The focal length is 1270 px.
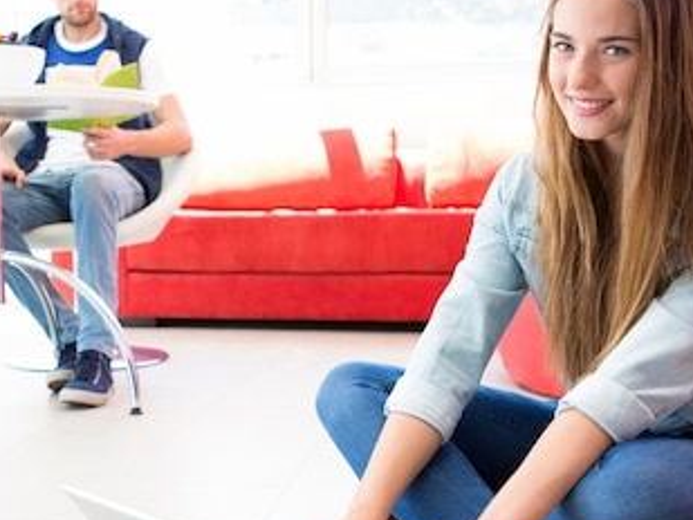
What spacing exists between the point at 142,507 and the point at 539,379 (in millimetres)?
1216

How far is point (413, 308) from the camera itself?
4170 mm

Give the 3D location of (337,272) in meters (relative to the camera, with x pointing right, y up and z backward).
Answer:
(-0.03, -0.04, -4.22)

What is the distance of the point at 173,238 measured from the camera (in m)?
4.26

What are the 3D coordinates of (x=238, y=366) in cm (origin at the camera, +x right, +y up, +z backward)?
(-29, -28, -339)

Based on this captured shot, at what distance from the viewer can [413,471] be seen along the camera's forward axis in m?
1.40

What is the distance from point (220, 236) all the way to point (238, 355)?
738 millimetres

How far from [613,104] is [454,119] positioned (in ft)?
11.4

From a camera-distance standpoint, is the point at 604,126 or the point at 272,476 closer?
the point at 604,126

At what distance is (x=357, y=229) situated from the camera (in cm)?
420

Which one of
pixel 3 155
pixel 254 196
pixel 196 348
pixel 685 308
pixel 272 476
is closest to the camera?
pixel 685 308

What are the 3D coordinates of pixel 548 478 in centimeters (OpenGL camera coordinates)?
(20, -22, -129)

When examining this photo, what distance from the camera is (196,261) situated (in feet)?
13.9

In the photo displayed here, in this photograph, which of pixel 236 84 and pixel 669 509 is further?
pixel 236 84

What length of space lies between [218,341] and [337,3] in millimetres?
1894

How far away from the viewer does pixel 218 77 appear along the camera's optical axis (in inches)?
206

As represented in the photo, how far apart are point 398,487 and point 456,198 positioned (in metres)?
3.19

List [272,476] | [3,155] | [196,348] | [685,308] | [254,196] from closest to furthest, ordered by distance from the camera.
[685,308], [272,476], [3,155], [196,348], [254,196]

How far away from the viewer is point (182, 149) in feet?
10.7

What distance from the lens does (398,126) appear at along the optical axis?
5.00 meters

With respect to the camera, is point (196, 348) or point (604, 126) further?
point (196, 348)

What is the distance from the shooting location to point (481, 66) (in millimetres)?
5162

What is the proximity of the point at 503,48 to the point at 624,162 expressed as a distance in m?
3.90
